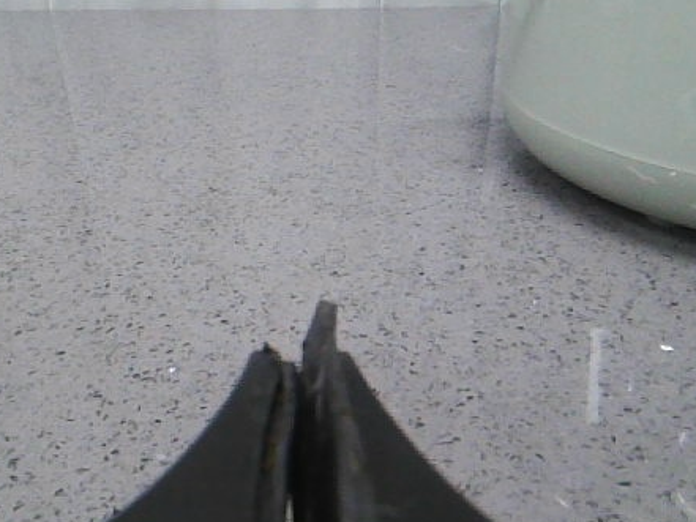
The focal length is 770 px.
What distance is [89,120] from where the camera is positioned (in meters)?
0.452

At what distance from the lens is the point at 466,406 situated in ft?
0.753

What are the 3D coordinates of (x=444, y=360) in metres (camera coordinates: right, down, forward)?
(0.030, 0.031, 0.249)

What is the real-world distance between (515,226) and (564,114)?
0.050 m

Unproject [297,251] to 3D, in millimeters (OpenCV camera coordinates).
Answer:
(-20, -4, 311)

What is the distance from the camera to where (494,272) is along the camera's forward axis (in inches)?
11.75

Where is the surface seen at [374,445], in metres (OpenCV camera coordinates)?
(0.003, 0.021, 0.089)

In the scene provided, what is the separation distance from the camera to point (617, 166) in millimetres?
308

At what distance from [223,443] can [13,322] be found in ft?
0.671

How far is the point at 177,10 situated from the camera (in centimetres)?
74.0

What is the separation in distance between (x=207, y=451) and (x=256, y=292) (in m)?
0.200

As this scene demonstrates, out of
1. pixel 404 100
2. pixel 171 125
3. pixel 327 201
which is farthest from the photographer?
pixel 404 100

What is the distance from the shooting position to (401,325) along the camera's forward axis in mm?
266

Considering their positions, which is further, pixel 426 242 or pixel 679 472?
pixel 426 242

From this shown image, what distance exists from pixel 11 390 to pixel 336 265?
126mm

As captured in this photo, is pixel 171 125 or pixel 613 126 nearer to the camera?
pixel 613 126

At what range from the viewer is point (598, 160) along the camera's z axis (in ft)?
1.029

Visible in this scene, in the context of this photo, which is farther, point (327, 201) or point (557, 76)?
point (327, 201)

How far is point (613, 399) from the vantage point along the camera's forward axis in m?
0.233

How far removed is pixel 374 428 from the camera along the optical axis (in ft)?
0.308

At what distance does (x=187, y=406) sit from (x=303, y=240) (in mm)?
110

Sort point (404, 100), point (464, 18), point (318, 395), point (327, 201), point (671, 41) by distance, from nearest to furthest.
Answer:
point (318, 395), point (671, 41), point (327, 201), point (404, 100), point (464, 18)

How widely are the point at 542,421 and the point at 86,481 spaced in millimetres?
125
